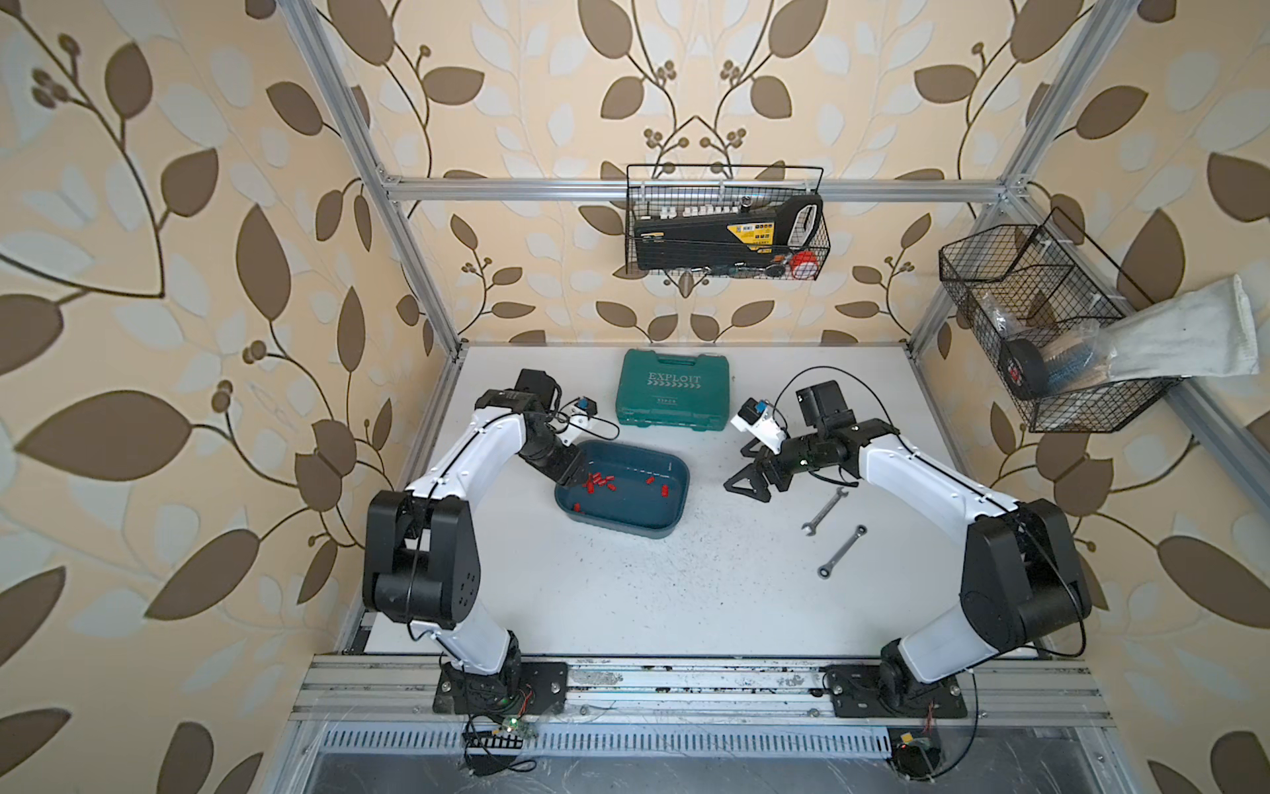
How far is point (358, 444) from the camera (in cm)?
90.2
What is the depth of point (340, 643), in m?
0.85
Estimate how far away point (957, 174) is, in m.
0.93
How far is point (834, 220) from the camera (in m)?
0.99
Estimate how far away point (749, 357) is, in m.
1.19
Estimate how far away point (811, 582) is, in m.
0.87
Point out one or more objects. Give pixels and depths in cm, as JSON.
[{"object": "red white tape roll", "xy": [804, 263], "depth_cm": 88.0}]
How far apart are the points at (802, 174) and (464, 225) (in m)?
0.69
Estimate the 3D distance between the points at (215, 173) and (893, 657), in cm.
109.2
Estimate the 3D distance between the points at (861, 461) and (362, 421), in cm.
86.9
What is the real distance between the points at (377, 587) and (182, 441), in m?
0.33
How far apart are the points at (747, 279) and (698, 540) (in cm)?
60.9
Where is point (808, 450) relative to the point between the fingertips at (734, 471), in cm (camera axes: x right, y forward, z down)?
9.6, -11.0, -5.0
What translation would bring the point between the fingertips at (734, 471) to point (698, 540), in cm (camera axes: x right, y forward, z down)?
-5.8, 5.5, 13.8
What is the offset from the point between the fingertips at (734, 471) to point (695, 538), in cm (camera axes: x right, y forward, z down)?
-6.4, 5.7, 13.4
